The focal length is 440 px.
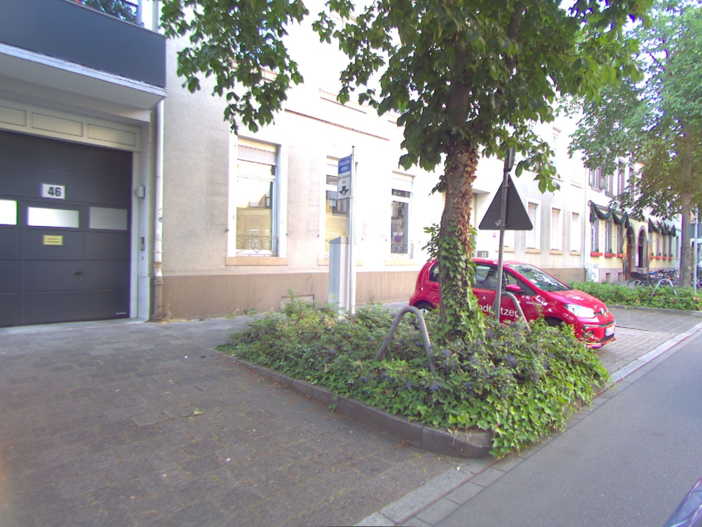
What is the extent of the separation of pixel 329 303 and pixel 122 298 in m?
4.18

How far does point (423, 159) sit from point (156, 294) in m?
5.60

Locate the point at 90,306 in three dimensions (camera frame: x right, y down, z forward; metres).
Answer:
(-4.65, 0.73, 7.97)

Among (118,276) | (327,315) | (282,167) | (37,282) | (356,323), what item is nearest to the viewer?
(356,323)

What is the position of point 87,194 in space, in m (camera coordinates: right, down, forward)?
(-4.68, -1.17, 7.91)

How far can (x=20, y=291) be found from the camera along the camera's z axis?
289 inches

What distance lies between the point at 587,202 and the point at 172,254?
21.8 m

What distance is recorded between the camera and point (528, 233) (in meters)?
18.1

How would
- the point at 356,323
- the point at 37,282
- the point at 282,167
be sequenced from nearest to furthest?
the point at 356,323
the point at 37,282
the point at 282,167

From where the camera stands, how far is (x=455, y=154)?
4479mm

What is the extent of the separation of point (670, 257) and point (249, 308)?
40.0m

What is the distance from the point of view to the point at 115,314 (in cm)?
825

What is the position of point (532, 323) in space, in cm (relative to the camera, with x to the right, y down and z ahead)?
(241, 77, 569)

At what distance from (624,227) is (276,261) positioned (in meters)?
26.6

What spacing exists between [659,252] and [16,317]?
131 ft

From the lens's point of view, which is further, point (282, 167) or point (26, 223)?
point (282, 167)

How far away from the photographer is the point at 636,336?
8.22 metres

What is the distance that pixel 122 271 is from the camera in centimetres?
831

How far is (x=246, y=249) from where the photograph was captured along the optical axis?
9571mm

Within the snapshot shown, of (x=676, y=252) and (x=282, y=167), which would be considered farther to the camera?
(x=676, y=252)

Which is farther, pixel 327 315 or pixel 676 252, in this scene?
pixel 676 252

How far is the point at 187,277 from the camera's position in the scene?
27.8 ft

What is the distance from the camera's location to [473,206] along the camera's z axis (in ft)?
14.9
